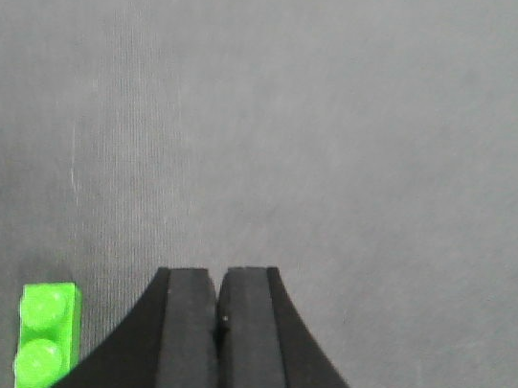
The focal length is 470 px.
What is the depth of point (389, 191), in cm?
40.2
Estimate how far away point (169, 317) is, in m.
0.09
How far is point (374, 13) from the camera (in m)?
0.49
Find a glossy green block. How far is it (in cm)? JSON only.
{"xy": [51, 306], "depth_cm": 29.3}
